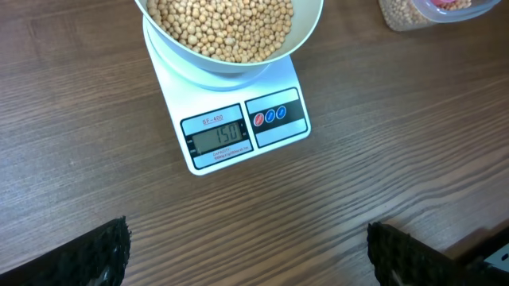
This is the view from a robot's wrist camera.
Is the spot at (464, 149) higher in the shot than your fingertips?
Yes.
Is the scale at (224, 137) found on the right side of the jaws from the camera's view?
no
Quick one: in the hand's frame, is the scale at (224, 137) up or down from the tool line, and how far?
Move the gripper 0.046 m down.
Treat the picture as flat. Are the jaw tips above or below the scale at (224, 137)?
The jaw tips appear below the scale at (224, 137) in the picture.
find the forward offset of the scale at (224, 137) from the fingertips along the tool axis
0.185 m or so.
